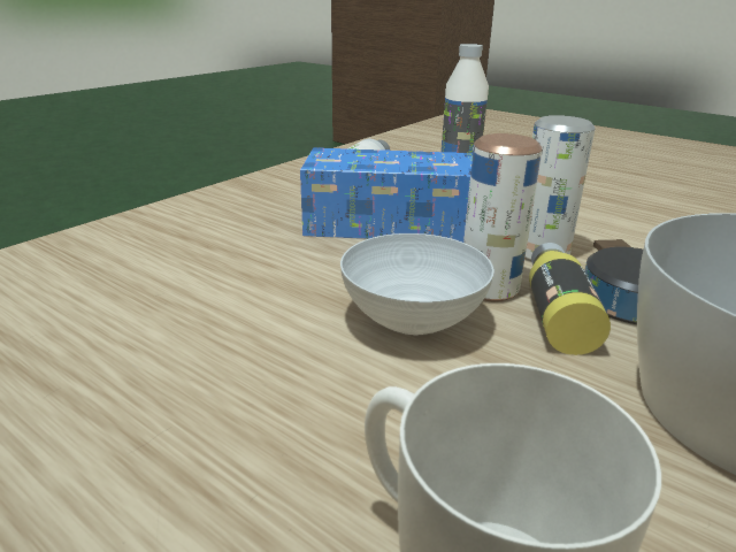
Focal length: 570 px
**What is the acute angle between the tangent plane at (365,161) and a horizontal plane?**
0 deg

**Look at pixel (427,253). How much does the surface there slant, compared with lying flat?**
68 deg

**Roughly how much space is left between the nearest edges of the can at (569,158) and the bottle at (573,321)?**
2.9 centimeters

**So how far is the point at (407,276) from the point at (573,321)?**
14.3 centimeters

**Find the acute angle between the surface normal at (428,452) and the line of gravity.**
87 deg

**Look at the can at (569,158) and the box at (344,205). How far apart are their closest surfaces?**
1.1 centimeters

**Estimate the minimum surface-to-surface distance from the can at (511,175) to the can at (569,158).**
4.8 centimeters

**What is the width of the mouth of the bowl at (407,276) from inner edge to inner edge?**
11.4 centimeters

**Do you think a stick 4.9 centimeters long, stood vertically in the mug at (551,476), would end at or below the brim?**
yep

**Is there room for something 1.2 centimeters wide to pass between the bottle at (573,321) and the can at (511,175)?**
nope

